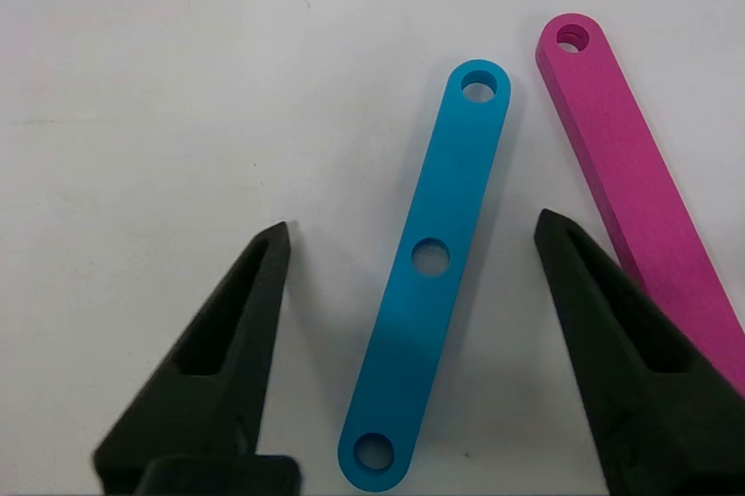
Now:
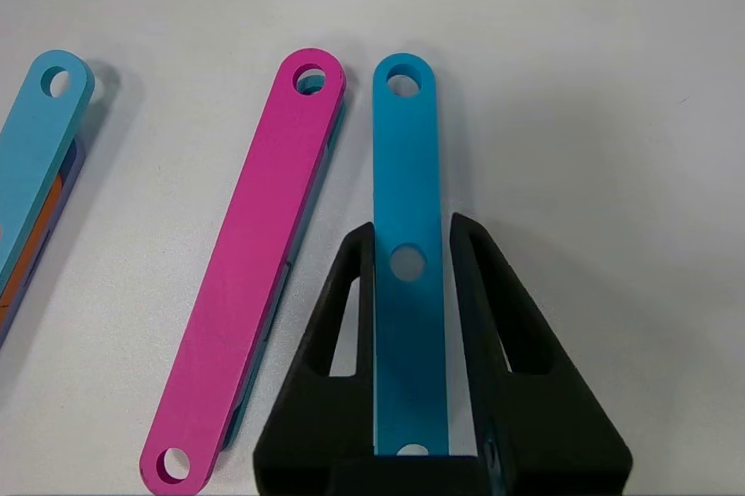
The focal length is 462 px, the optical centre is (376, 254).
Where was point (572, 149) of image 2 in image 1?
out of view
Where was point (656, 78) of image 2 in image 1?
out of view
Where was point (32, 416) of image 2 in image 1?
out of view
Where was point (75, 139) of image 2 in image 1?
out of view
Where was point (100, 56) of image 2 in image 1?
out of view
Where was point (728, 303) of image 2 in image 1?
out of view
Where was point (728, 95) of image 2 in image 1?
out of view
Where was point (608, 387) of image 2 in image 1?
out of view
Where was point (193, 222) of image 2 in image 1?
out of view
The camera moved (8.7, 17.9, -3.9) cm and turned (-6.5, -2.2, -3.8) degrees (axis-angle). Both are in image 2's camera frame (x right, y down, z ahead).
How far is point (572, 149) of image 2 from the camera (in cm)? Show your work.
Match in image 1: out of view, so can't triangulate
Estimated depth ≈ 13.1 cm
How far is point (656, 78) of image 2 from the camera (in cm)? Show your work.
Match in image 1: out of view, so can't triangulate
Estimated depth ≈ 13.1 cm
